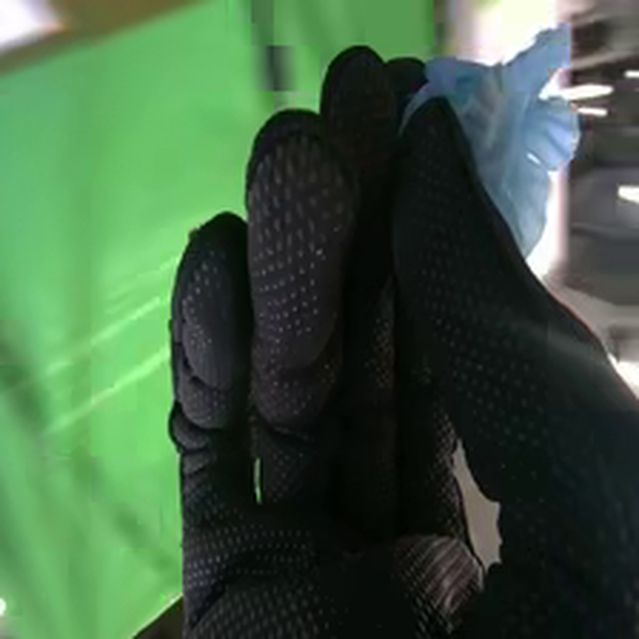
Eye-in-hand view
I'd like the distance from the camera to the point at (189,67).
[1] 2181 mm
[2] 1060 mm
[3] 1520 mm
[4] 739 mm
[2] 1060 mm
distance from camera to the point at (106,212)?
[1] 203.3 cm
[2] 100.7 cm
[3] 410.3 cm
[2] 100.7 cm
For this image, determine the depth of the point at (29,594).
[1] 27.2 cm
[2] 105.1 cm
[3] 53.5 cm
[2] 105.1 cm
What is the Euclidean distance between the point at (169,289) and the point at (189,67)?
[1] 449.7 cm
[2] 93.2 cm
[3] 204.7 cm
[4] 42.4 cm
[4] 42.4 cm
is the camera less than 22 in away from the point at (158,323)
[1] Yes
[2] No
[2] No
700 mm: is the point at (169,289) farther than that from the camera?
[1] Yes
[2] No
[1] Yes
